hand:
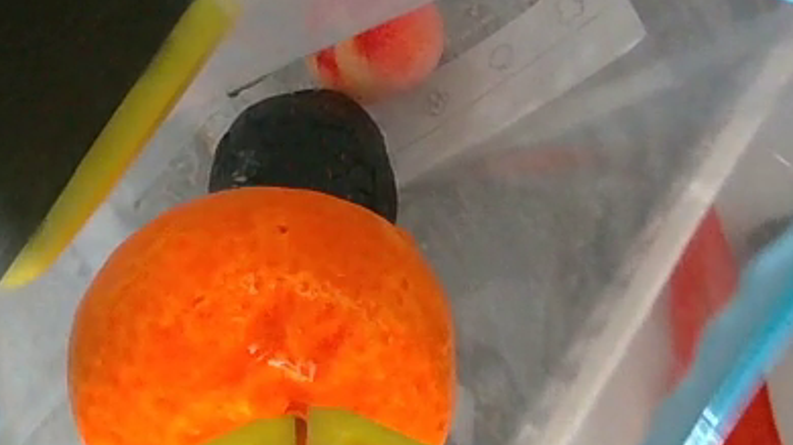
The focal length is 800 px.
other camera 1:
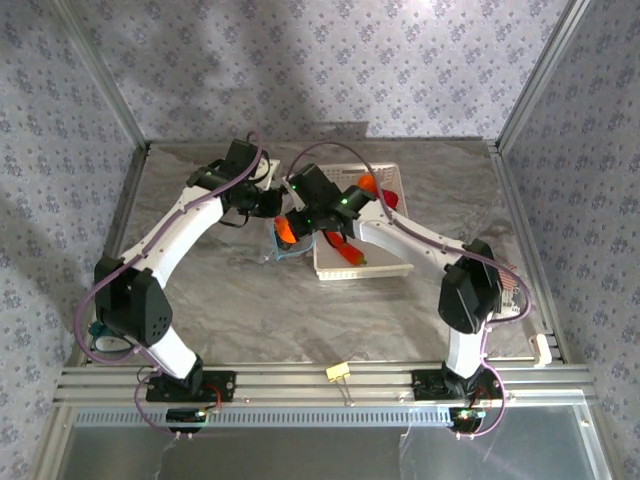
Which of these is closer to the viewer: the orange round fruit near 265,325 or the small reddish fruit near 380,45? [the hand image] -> orange round fruit
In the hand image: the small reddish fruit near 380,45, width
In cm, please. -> 2.1
